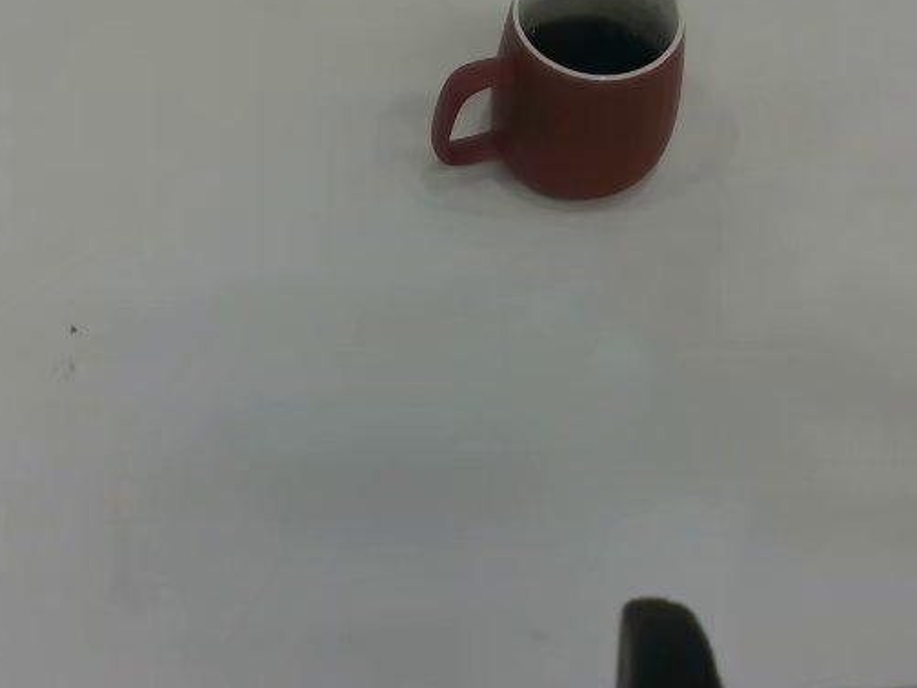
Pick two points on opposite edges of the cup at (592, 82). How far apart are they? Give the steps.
Actual size ≈ 9.0 cm
Endpoints: (499, 54), (678, 109)
Apparent size = sqrt((678 - 499)^2 + (109 - 54)^2) = 187 px
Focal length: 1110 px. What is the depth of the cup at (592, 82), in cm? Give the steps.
Distance from the camera = focal length * actual size / apparent size = 1110 * 9.0 / 187 = 53.4 cm
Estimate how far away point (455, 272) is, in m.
0.56
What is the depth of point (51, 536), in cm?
49.2
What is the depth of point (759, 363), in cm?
53.3
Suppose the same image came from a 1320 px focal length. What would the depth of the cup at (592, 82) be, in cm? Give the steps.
Distance from the camera = focal length * actual size / apparent size = 1320 * 9.0 / 187 = 63.5 cm
